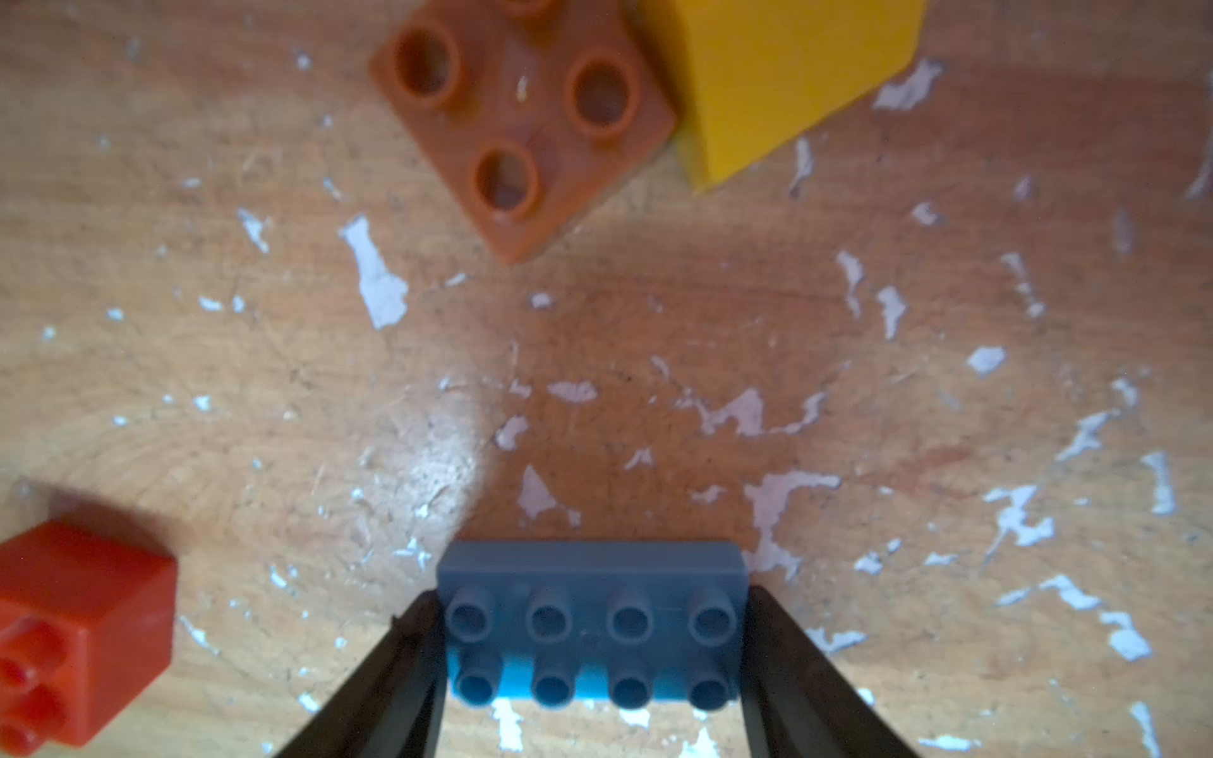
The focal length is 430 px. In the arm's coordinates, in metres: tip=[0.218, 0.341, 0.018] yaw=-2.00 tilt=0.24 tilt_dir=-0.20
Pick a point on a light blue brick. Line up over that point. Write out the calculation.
Light blue brick: pixel (591, 568)
Where the gripper would land: (595, 611)
Error right in the picture ≈ 0.000 m
Error up in the picture ≈ 0.015 m
Picture right, in the arm's axes = (cos(yaw), sin(yaw)) = (cos(-2.00), sin(-2.00)) = (-0.416, -0.909)
Picture up, in the arm's axes = (-sin(yaw), cos(yaw)) = (0.909, -0.416)
Move = error right × picture right + error up × picture up = 0.000 × (-0.416, -0.909) + 0.015 × (0.909, -0.416) = (0.014, -0.006) m
New position = tip + move = (0.218, 0.341) + (0.014, -0.006) = (0.232, 0.335) m
Distance to move = √(0.014² + (-0.006)²) = 0.015 m
Lined up to begin with (within 0.02 m)? 0.015 < 0.02, so yes
